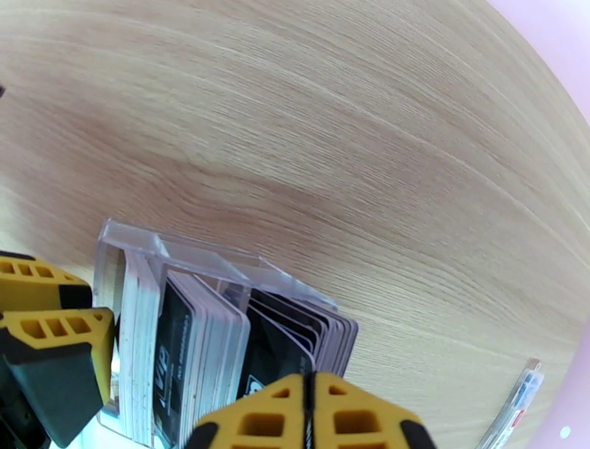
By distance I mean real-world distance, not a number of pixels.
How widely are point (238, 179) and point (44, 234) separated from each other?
129 mm

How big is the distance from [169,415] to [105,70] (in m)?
0.187

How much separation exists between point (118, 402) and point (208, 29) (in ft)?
0.671

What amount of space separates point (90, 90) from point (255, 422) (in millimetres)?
189

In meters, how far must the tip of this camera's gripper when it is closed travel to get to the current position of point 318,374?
0.008

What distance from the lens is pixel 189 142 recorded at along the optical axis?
6.07 inches

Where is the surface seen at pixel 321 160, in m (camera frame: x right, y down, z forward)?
(0.010, -0.040, 0.172)

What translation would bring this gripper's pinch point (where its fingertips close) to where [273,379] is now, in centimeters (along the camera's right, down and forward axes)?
(-1.3, 0.1, 0.8)

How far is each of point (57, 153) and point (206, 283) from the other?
128 millimetres

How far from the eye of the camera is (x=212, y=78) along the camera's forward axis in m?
0.153

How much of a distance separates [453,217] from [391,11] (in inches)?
6.19

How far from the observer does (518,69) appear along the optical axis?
208 millimetres

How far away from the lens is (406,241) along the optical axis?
0.621 ft

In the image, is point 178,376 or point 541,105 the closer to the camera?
point 178,376

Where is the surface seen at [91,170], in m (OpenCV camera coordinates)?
(-0.121, -0.035, 0.141)

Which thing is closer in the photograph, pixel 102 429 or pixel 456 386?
pixel 102 429

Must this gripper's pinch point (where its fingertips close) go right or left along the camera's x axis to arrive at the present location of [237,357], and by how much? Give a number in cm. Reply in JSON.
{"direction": "left", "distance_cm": 2.6}

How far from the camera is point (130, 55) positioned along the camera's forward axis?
0.454 feet

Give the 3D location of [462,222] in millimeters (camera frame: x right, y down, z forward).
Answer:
(113, -7, 200)

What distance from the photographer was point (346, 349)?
0.104m

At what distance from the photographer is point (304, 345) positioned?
99mm

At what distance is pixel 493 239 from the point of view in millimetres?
209

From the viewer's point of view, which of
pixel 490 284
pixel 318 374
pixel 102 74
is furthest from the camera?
pixel 490 284

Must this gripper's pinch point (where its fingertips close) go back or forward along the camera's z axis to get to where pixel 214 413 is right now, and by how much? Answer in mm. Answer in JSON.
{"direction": "back", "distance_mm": 25}

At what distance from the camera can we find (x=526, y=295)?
0.750 ft

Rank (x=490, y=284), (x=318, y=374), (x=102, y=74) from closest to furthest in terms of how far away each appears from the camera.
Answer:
(x=318, y=374) < (x=102, y=74) < (x=490, y=284)
